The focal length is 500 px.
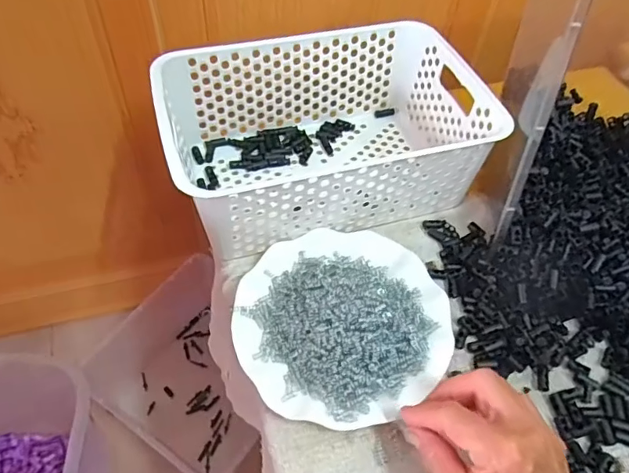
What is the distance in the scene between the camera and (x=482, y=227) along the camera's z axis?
1.710ft

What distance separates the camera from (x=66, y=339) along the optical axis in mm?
972

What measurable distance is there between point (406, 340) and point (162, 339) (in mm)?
652

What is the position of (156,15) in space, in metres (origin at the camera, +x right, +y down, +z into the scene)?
(-0.179, -0.250, 0.563)

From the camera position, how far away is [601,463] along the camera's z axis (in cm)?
37.6

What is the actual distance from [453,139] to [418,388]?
28.3cm

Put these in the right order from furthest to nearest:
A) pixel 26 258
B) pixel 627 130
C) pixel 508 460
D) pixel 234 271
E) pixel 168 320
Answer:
pixel 168 320 > pixel 26 258 > pixel 627 130 > pixel 234 271 > pixel 508 460

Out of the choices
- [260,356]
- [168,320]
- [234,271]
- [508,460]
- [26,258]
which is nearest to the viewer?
[508,460]

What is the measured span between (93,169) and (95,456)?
440mm

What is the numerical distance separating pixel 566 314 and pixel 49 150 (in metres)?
0.641

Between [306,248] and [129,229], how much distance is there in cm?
43.4

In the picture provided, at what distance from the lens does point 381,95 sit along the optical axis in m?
0.610

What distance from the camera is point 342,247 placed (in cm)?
48.0

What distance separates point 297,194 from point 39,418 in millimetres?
710

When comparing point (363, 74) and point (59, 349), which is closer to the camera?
point (363, 74)

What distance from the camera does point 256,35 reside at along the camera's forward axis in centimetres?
61.4

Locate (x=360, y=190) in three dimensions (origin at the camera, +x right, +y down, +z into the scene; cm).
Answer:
(4.1, -4.1, 45.1)

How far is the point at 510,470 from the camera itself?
0.928ft

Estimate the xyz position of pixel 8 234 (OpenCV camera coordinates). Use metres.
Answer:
(-0.454, -0.003, 0.737)

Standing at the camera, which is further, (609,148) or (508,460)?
(609,148)

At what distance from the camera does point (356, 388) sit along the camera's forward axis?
38.6 centimetres

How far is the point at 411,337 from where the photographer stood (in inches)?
16.13

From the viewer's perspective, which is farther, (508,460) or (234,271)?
(234,271)
